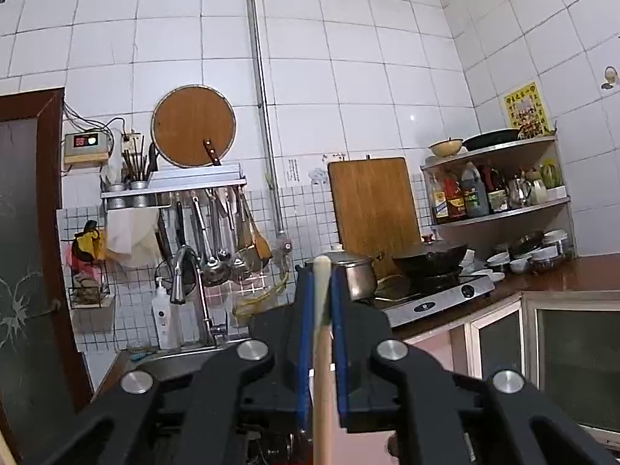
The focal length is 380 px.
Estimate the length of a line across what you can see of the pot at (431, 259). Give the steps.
True size ≈ 22.0 cm
Edge pixels: (405, 275), (452, 244)
Apparent size = sqrt((452 - 405)^2 + (275 - 244)^2) = 56 px
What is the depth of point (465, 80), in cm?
222.4
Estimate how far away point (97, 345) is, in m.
1.215
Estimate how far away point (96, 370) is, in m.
1.187
